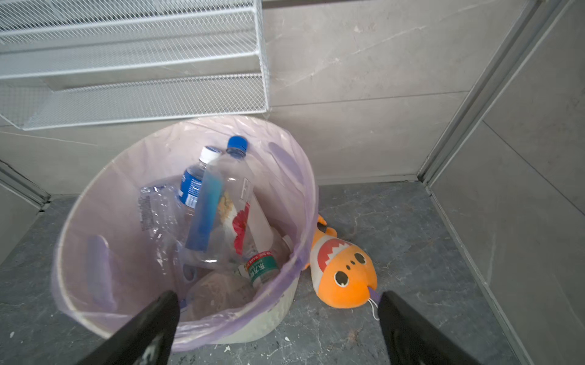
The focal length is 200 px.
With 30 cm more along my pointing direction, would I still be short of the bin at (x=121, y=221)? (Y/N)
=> N.
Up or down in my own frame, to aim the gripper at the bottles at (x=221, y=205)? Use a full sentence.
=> For pointing at the bottles at (x=221, y=205), the required vertical shift in the end effector's frame is down.
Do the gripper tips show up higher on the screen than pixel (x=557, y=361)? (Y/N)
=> Y.
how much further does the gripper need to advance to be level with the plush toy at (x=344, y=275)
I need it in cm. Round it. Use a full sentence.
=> The forward offset of the plush toy at (x=344, y=275) from the gripper's fingertips along the approach axis is 18 cm.
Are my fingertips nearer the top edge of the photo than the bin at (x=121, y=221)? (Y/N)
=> N.
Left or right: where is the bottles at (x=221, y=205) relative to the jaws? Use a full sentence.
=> In this image, the bottles at (x=221, y=205) sit on the gripper's left.
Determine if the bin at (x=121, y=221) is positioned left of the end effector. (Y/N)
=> Y.
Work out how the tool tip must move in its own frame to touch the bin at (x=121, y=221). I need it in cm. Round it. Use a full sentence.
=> Using the gripper's own axes, the move from the fingertips to the bin at (x=121, y=221) is 20 cm to the left, 8 cm down and 16 cm forward.
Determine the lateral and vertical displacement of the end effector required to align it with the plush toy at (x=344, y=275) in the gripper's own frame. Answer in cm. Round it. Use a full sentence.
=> Aligning the claw with the plush toy at (x=344, y=275) in the gripper's own frame takes 11 cm to the right and 20 cm down.
